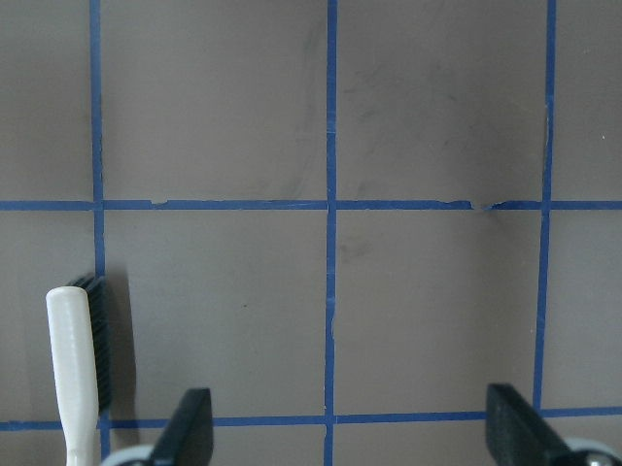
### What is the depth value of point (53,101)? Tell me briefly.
Point (53,101) lies at roughly 0.456 metres from the camera.

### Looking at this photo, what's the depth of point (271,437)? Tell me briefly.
Point (271,437) is at a depth of 0.496 metres.

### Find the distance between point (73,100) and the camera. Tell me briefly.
The depth at point (73,100) is 0.457 metres.

